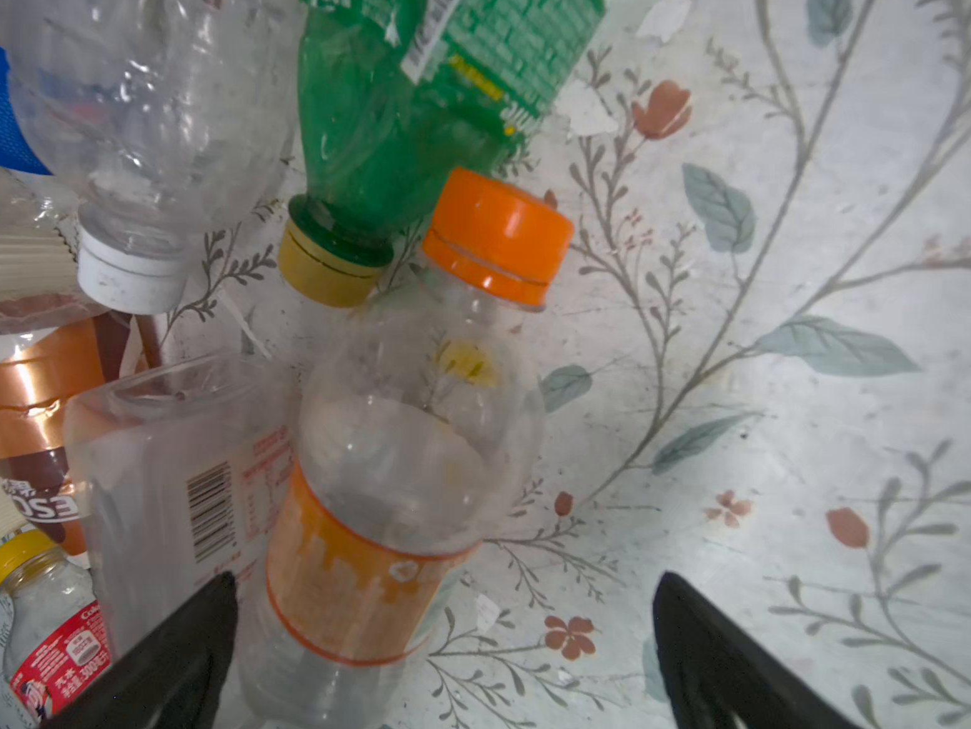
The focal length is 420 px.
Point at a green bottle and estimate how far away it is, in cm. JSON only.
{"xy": [436, 68], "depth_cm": 7.7}
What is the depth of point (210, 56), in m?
0.098
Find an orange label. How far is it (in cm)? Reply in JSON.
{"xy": [352, 591], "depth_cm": 9.8}
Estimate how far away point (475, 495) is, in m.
0.094
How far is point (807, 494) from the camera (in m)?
0.109
